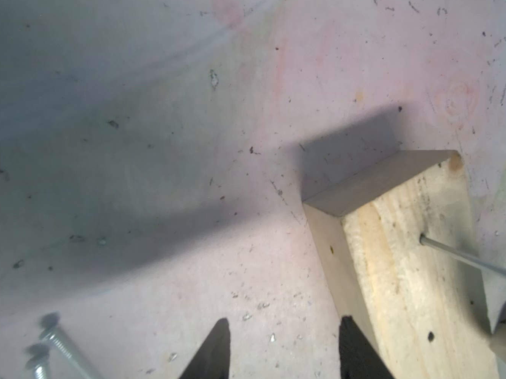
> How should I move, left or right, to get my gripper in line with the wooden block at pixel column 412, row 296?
right
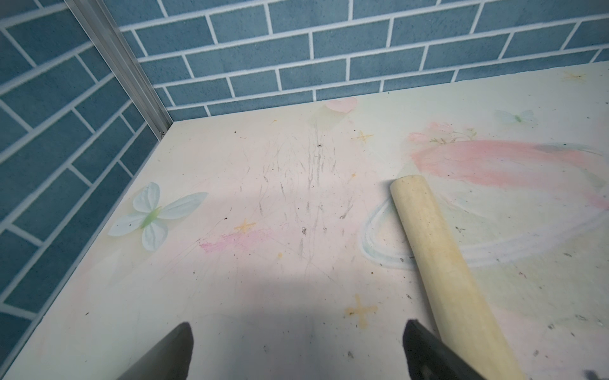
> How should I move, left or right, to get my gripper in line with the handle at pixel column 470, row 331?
right
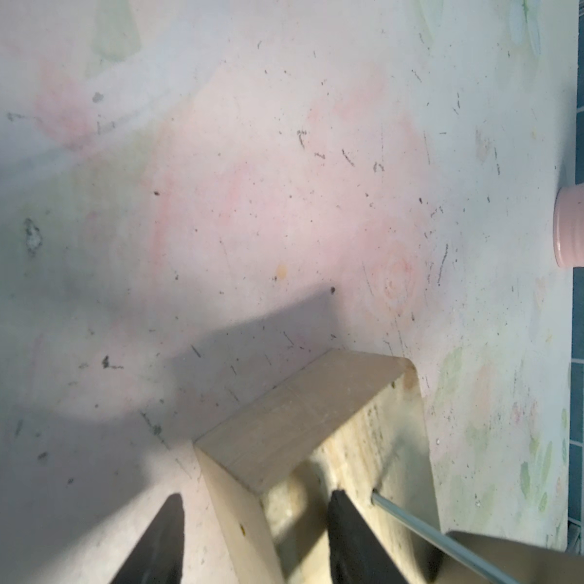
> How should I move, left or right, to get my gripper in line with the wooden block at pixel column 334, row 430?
right
